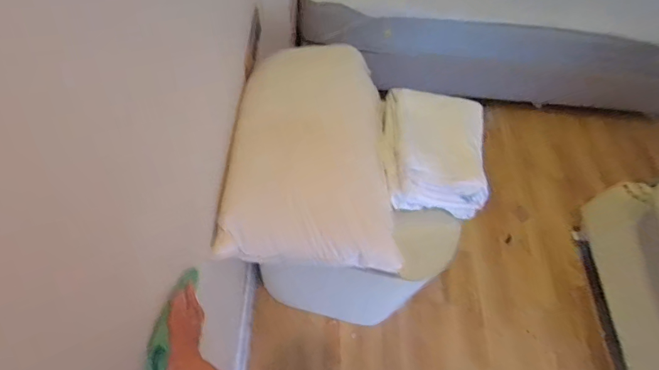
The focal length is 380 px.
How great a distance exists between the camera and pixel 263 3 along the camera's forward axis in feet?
4.29

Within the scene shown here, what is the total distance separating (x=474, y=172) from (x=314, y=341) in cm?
79.0

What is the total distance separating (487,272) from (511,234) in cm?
22.2

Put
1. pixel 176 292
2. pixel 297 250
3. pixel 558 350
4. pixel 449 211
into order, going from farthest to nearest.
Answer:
pixel 558 350 → pixel 449 211 → pixel 297 250 → pixel 176 292

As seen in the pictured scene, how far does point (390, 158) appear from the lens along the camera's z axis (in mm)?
936

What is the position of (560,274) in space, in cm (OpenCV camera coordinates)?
(83.1, 32.4, 138.3)

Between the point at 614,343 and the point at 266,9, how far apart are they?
1.62 metres

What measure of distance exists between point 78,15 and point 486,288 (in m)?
1.48

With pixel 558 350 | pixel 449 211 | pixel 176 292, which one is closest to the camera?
pixel 176 292

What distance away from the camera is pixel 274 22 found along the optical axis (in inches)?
53.90

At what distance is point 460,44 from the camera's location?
140.5 cm

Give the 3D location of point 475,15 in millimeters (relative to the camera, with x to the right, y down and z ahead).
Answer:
(461, -535, 1217)

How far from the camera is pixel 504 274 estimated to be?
145.6cm

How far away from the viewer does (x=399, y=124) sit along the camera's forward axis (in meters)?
1.03

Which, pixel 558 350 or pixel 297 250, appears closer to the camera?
pixel 297 250

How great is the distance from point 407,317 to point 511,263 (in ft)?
1.50

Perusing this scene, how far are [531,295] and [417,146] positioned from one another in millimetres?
822

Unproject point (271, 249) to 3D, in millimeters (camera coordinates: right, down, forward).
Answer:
(-122, 135, 808)

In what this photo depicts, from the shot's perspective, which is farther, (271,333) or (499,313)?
(499,313)

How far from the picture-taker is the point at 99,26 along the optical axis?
25.42 inches

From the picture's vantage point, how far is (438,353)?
1541 millimetres

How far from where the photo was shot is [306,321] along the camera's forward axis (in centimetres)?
133.6

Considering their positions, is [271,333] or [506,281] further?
[506,281]
